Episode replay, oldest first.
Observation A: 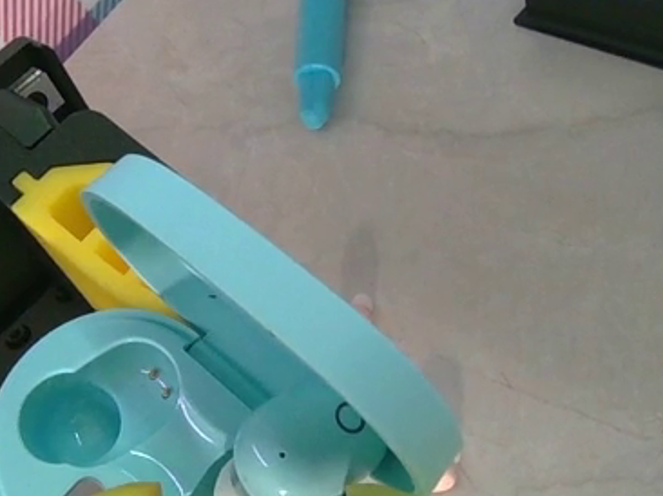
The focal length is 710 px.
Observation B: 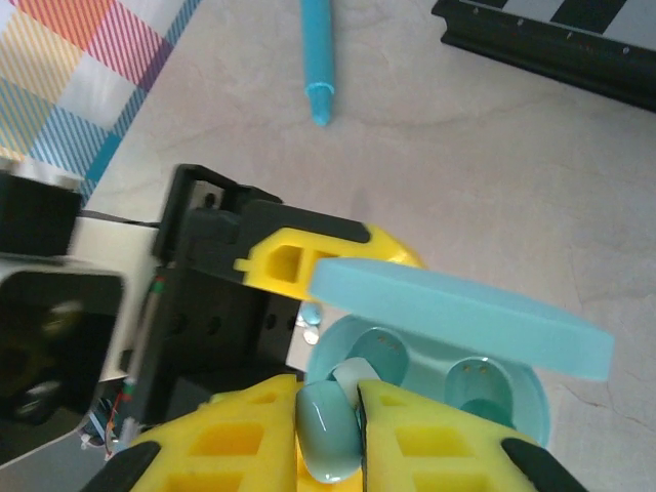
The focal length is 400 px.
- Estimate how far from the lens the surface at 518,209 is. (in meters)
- 0.327 metres, roughly.
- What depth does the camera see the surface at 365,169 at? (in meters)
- 0.401 metres from the camera.
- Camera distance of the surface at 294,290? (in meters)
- The depth is 0.117 metres.
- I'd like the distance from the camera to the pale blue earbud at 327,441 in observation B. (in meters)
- About 0.074 metres.
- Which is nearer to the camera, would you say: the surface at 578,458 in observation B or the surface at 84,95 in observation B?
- The surface at 578,458 in observation B, it seems.
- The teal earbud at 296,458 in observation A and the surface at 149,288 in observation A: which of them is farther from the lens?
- Looks like the surface at 149,288 in observation A.
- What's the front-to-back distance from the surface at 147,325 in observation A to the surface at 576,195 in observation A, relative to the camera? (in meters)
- by 0.279 metres
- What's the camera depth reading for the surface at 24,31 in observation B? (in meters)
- The surface at 24,31 in observation B sits about 0.517 metres away.
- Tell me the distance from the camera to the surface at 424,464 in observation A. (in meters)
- Maybe 0.080 metres.
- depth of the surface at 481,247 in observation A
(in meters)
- Maybe 0.394 metres.
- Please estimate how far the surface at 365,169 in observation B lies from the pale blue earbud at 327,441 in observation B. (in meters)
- My estimate is 0.349 metres.
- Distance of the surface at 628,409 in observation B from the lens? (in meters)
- The surface at 628,409 in observation B sits about 0.267 metres away.
